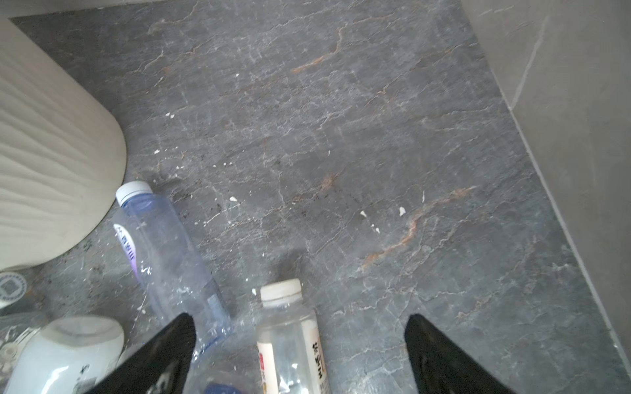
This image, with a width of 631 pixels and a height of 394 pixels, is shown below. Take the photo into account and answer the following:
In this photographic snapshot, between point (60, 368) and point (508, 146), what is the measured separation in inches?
20.20

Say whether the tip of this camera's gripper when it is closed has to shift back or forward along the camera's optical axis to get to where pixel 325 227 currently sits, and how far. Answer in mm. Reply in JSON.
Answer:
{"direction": "forward", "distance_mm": 170}

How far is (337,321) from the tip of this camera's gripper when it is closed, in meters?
0.17

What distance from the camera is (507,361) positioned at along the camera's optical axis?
22.7cm

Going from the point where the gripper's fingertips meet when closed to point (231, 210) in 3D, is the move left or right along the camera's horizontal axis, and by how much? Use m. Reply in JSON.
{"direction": "left", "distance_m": 0.085}

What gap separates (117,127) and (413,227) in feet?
1.29

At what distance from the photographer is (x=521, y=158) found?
0.942 ft

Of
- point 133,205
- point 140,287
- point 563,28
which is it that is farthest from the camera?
point 563,28

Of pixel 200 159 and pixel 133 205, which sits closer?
pixel 133 205

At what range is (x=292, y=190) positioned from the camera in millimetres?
276

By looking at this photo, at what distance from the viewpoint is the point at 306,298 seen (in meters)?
0.24

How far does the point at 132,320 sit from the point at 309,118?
0.31 meters

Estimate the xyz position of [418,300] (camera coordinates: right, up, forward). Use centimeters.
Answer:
(12.9, -10.7, 24.2)

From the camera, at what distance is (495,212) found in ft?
0.88

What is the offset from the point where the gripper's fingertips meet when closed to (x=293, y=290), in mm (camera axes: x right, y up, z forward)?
(-6, -33, 115)

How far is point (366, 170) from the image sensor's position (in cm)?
28.3

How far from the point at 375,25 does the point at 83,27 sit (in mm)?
463

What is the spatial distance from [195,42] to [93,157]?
0.22 metres

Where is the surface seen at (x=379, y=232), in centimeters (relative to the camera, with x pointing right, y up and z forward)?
(9.3, -4.0, 26.2)

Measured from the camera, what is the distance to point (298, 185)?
27.8cm

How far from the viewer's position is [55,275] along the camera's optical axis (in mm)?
253

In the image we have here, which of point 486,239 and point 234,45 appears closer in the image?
point 486,239

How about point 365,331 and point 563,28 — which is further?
point 563,28

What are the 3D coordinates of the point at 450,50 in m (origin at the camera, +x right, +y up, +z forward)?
(0.226, 0.208, 0.335)

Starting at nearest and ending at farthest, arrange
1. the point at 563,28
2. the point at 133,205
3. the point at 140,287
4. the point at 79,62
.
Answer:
the point at 133,205 → the point at 140,287 → the point at 563,28 → the point at 79,62

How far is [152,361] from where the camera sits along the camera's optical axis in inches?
2.50

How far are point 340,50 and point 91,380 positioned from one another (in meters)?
0.45
